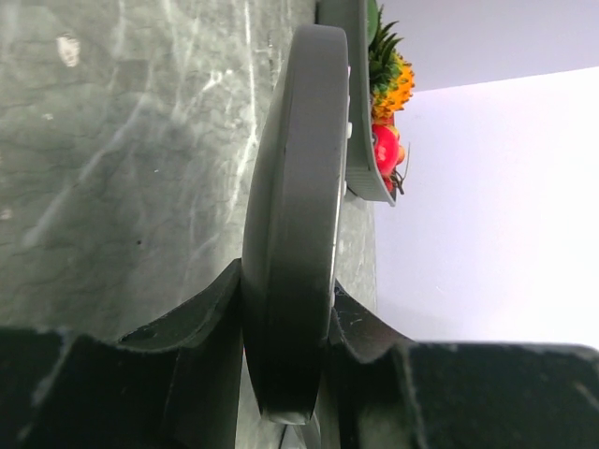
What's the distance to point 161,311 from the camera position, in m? 0.166
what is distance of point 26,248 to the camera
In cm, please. 11.0
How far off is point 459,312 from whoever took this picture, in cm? 83.7
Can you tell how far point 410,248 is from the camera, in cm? 87.3
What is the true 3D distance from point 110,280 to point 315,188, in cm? 10.5
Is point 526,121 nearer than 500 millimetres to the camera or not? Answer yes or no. no
